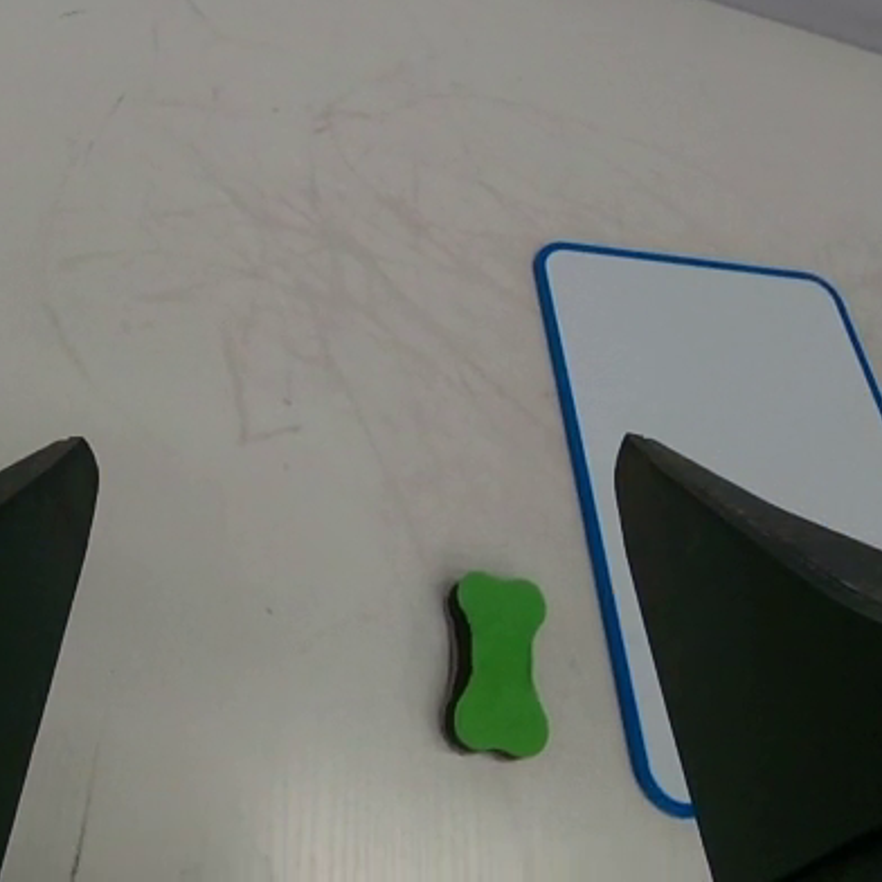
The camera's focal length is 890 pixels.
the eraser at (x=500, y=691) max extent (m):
0.069
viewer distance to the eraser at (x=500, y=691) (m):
0.350
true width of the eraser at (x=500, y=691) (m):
0.033
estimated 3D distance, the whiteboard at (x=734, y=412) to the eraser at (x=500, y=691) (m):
0.217
